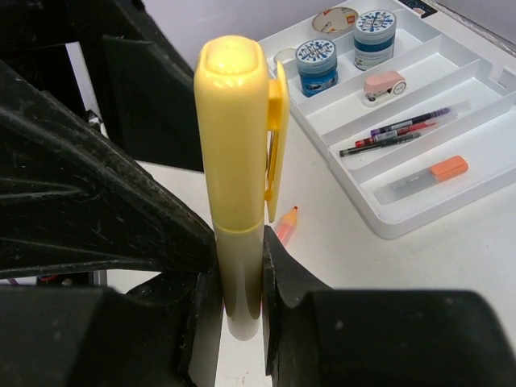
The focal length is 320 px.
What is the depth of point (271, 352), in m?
0.061
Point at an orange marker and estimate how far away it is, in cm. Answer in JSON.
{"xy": [285, 227], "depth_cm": 41.4}
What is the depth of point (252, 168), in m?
0.067
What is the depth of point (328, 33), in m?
0.560
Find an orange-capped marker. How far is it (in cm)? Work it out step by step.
Pixel: (452, 167)
Opposite edges: (377, 198), (465, 162)
Apparent size = √((465 - 377)² + (198 - 162)²) = 95 px
Actual size ≈ 11.5 cm
Distance = focal length · actual size / apparent size = 320 · 11.5 / 95 = 38.7 cm
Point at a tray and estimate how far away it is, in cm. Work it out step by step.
Pixel: (445, 74)
Opposite edges: (327, 161), (479, 56)
Apparent size = √((479 - 327)² + (161 - 56)²) = 185 px
Actual size ≈ 27.5 cm
Distance = focal length · actual size / apparent size = 320 · 27.5 / 185 = 47.6 cm
